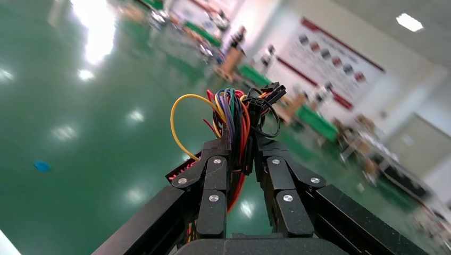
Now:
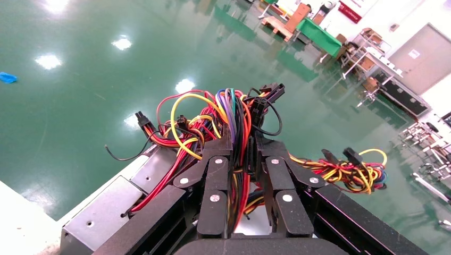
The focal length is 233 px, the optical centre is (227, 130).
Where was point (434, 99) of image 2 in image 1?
[435, 183]
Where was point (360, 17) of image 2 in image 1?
[352, 106]
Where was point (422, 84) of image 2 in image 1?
[421, 168]
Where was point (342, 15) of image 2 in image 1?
[336, 103]
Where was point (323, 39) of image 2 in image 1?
[320, 124]
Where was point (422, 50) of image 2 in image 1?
[415, 138]
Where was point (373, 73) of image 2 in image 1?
[371, 156]
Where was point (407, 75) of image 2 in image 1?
[404, 160]
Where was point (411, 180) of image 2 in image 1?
out of view
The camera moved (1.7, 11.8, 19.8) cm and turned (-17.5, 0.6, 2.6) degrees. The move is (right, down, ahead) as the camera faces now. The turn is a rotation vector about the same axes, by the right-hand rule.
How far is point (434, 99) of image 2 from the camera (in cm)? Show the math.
Same point in image 1: (435, 183)
Lens distortion: small
With the camera's turn undone = (435, 183) rotated by (17.5, -0.6, -2.6) degrees = (428, 102)
Disparity in x = 428 − 434 = -6 px, too small to triangulate
Depth ≈ 670.2 cm
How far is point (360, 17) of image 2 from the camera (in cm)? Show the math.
Same point in image 1: (352, 106)
Lens distortion: small
With the camera's turn undone = (352, 106) rotated by (17.5, -0.6, -2.6) degrees = (357, 23)
Disparity in y = 23 − 17 = 6 px, too small to triangulate
Depth ≈ 678.0 cm
